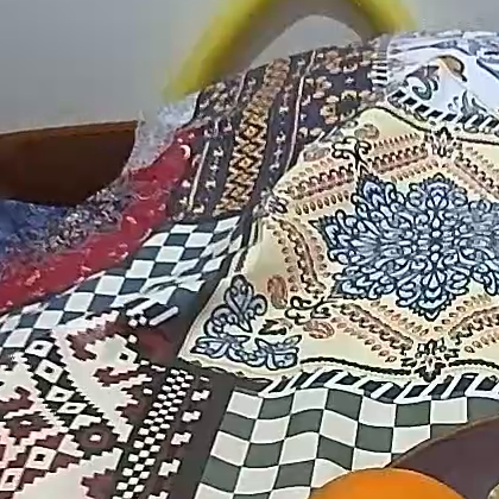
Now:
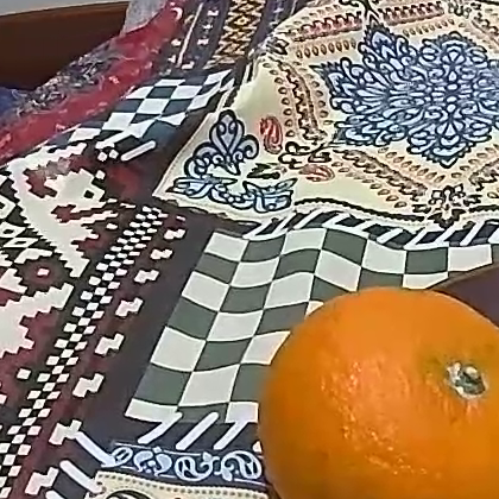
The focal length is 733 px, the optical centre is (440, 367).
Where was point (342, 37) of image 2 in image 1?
[336, 190]
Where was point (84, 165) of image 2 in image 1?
[118, 331]
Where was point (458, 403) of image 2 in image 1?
out of view
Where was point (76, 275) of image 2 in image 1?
[123, 439]
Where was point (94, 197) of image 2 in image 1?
[129, 359]
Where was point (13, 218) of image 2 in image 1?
[62, 381]
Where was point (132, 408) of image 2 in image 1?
out of view
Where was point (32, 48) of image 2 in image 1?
[46, 158]
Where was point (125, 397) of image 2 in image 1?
out of view
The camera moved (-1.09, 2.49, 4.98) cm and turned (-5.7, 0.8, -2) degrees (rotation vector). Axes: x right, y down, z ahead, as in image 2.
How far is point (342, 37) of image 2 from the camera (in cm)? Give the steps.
Match in image 1: (336, 190)
Lens distortion: too large to triangulate
Estimated depth ≈ 33.9 cm
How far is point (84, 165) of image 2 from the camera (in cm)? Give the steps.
Match in image 1: (118, 331)
Lens distortion: too large to triangulate
Estimated depth ≈ 24.2 cm
